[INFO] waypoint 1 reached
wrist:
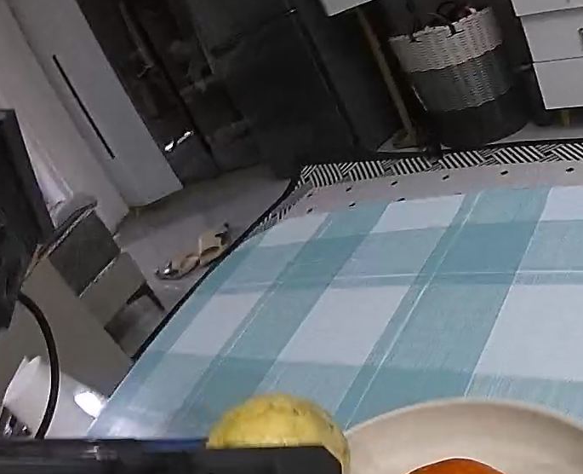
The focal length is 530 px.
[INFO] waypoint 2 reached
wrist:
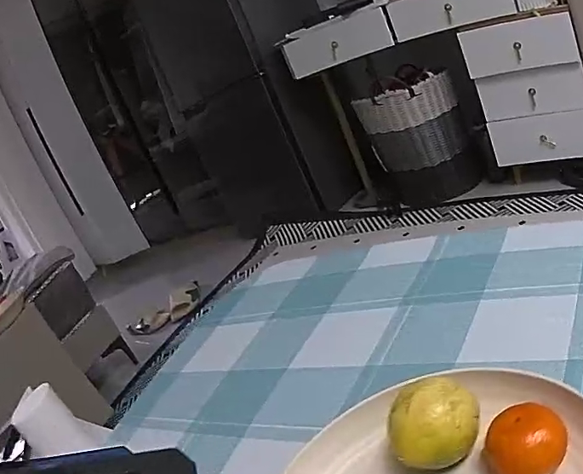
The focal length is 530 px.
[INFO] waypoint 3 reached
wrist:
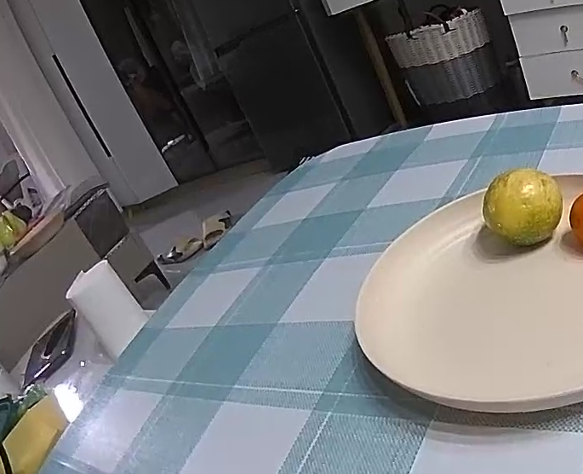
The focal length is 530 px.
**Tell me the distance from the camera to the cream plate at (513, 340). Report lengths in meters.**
Depth: 0.24 m.

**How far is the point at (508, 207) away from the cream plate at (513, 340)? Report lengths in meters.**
Around 0.08 m, point to point.

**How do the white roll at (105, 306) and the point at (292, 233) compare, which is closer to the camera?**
It's the point at (292, 233).

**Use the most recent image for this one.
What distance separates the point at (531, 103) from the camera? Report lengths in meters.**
Its depth is about 1.62 m.

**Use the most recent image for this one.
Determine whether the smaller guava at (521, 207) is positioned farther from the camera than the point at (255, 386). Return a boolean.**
False

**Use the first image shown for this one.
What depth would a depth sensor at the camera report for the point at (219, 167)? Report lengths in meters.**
Estimated at 2.67 m.

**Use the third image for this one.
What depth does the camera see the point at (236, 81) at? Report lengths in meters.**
2.20 m, roughly.

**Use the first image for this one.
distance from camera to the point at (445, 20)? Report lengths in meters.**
The camera is 1.49 m from the point at (445, 20).

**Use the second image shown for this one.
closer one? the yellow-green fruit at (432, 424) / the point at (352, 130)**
It looks like the yellow-green fruit at (432, 424) is nearer.

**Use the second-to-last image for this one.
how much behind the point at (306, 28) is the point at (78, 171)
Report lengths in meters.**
About 1.24 m.

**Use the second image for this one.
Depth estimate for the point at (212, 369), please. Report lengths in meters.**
It's roughly 0.47 m from the lens.

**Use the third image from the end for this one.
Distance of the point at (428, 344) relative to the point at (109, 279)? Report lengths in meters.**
The distance is about 1.50 m.

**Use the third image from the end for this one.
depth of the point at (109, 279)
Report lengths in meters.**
I'd estimate 1.62 m.

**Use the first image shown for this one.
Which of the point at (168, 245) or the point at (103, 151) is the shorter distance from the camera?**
The point at (168, 245), by the look of it.

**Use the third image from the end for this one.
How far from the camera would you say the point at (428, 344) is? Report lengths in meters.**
Estimated at 0.28 m.

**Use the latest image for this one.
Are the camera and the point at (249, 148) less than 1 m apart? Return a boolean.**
False

